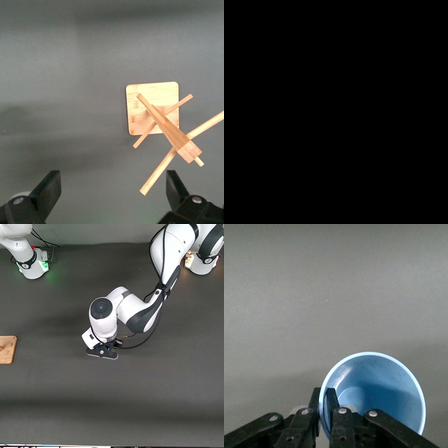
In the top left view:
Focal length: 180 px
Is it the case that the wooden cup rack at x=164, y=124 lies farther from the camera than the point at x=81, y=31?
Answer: No
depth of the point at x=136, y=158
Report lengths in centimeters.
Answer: 60.2cm
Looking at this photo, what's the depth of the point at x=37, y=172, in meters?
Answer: 0.629m
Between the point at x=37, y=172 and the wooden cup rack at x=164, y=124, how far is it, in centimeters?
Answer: 49.4cm
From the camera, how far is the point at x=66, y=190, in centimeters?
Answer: 63.6cm
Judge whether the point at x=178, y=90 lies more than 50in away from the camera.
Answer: No
